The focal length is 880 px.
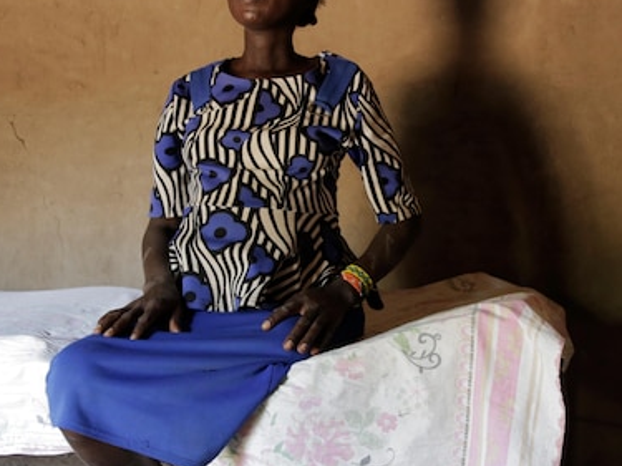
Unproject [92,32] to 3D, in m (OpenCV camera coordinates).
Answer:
(-0.76, -0.70, 3.15)

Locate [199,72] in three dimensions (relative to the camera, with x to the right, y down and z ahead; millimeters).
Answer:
(-257, -375, 2091)

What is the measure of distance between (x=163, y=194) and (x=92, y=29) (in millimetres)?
1323

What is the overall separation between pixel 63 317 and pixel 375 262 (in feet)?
2.80

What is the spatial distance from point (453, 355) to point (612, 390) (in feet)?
3.38

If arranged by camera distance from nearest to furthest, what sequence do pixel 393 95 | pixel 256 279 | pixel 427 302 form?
pixel 256 279, pixel 427 302, pixel 393 95

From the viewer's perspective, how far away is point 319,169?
6.33 feet

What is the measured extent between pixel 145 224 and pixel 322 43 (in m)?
0.88

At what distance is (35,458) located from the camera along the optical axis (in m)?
2.91

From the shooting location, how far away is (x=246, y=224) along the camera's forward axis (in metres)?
1.87

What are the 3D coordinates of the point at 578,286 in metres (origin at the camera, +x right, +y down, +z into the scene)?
(0.76, 0.15, 2.43)

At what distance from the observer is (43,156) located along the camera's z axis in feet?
10.3

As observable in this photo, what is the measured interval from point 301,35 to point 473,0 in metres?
0.61

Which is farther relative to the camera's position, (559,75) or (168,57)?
(168,57)

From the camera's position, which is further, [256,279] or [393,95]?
[393,95]

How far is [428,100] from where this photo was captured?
2693mm

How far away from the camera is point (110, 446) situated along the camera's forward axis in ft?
5.65

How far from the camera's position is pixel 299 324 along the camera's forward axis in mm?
1640

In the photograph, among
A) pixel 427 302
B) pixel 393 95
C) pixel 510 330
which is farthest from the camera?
pixel 393 95

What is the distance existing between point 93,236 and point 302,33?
1.02 metres

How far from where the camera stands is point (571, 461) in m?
2.47

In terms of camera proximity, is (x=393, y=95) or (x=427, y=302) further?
(x=393, y=95)

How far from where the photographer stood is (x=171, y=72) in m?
3.09
